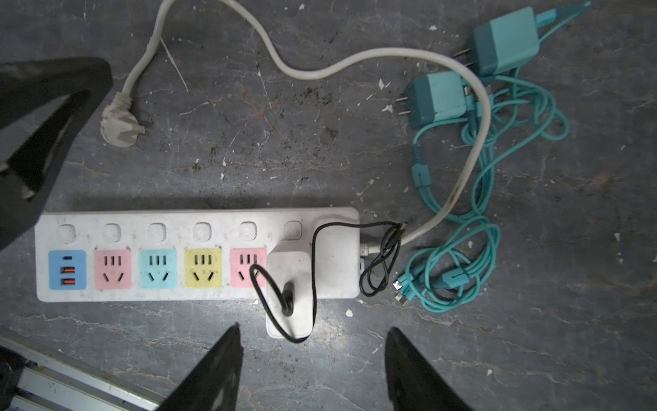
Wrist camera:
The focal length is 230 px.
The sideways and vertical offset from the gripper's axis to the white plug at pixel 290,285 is 0.015 metres left and 0.025 metres down.
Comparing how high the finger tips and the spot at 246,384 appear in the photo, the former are higher.
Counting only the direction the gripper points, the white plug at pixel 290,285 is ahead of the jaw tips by 0.052 metres.
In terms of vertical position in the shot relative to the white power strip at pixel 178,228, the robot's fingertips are further down.
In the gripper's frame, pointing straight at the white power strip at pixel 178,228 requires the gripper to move down.
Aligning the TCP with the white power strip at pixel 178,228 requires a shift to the left.
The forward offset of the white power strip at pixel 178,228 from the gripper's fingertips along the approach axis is 0.119 metres.
